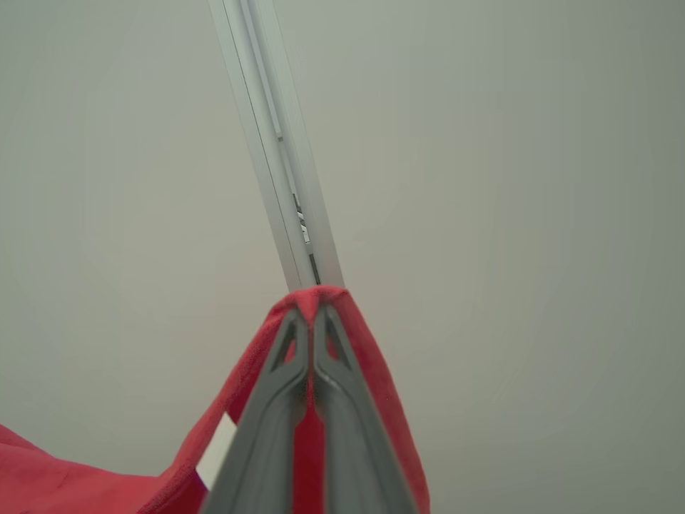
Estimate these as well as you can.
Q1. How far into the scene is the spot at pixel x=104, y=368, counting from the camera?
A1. ~54 cm.

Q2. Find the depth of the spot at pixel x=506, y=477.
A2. ~46 cm.

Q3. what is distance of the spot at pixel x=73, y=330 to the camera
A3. ~54 cm.

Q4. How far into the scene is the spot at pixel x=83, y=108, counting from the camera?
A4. ~50 cm.

